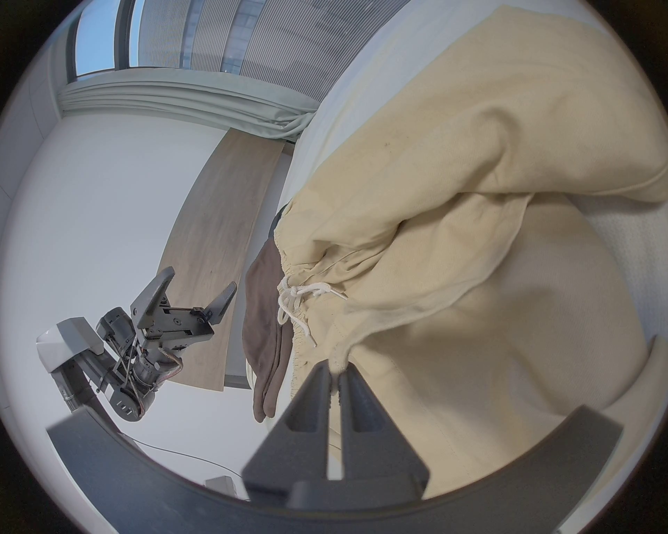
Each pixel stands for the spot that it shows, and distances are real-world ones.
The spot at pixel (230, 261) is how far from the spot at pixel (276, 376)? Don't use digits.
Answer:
Sixty-four centimetres
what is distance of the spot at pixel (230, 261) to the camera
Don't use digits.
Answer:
Seventy-seven centimetres
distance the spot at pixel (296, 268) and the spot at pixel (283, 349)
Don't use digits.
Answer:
Fifteen centimetres
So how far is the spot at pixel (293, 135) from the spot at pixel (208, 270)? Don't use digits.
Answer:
Ninety-one centimetres
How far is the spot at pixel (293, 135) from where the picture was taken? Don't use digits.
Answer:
Ninety-four centimetres
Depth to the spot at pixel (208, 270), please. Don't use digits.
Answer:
Seventy-one centimetres
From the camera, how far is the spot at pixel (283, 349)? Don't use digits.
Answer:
Twenty-eight centimetres
